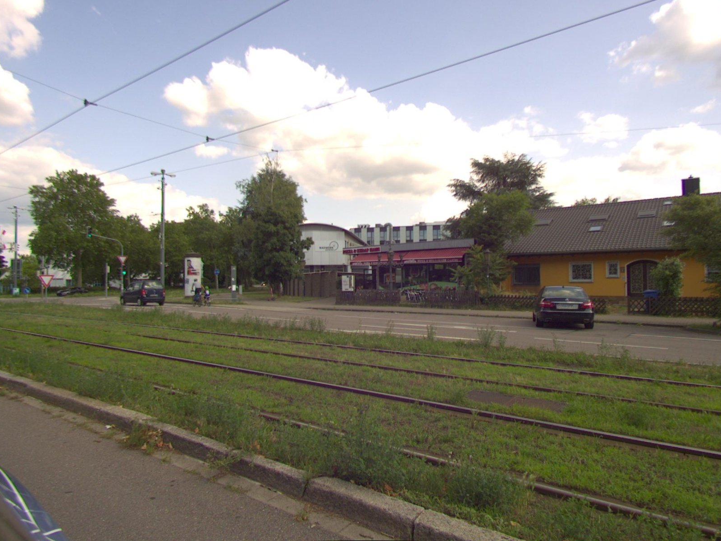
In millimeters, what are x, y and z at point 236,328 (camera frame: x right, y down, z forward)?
(-3868, 1773, 14173)

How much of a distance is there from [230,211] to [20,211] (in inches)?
1113

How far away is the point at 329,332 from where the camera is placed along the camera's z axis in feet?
45.6

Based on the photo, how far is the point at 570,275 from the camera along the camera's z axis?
94.6 ft

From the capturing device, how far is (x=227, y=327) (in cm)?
1443

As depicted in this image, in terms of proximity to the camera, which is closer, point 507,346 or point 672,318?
point 507,346

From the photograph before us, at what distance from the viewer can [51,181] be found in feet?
227

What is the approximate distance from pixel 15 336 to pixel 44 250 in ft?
198

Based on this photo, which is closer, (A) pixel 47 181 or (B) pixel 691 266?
(B) pixel 691 266

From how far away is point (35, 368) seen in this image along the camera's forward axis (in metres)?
6.77

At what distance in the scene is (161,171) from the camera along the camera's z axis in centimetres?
3792

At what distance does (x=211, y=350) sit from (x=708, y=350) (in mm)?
11340

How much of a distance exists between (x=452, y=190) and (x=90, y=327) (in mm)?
52851

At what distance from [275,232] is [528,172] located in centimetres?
3446

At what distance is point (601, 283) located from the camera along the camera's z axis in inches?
1091

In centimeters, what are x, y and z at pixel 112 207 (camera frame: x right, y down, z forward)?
(-3820, -955, 7056)

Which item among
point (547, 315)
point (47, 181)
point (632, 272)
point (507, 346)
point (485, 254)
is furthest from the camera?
point (47, 181)

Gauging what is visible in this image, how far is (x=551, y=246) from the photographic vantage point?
96.9ft

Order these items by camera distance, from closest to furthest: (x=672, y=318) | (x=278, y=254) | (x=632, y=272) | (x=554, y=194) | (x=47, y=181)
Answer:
(x=672, y=318) → (x=632, y=272) → (x=278, y=254) → (x=554, y=194) → (x=47, y=181)

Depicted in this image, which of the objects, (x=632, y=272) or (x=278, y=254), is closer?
(x=632, y=272)

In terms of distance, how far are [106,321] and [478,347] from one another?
51.0 ft

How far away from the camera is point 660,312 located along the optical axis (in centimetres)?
1927

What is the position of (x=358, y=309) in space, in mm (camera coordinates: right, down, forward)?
(-136, 2338, 28055)
